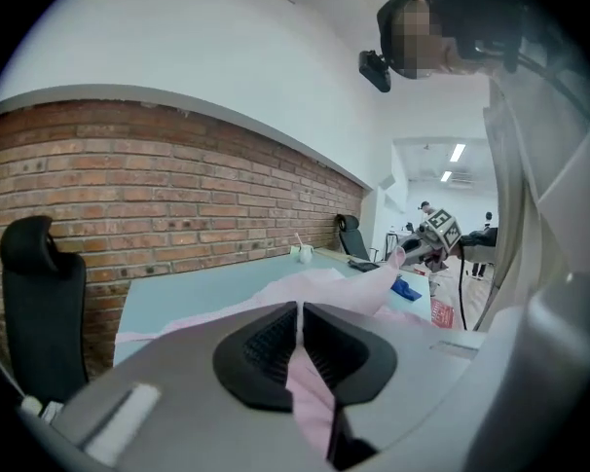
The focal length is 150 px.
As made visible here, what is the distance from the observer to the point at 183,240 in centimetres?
53.0

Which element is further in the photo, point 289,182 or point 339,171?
point 339,171

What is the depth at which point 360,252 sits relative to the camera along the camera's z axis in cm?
131.9

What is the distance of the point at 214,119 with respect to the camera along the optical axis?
1.644ft

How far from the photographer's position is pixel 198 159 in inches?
20.00

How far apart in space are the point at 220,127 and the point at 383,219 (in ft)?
7.273

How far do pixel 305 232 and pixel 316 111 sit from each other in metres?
0.821

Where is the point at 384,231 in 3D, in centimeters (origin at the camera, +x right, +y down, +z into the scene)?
(141.1, -7.3, 211.5)

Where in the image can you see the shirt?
[349,286]

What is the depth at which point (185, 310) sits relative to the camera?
329mm

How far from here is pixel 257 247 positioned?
0.804 metres

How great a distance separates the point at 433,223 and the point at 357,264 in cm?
53.4

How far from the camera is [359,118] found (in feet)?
3.892

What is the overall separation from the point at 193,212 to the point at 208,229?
9.9cm

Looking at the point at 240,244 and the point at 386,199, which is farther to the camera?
the point at 386,199

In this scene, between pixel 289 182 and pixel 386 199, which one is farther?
pixel 386 199

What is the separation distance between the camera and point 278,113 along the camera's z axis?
57.2 centimetres

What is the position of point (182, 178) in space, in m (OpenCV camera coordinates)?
(-0.452, -0.228, 0.484)
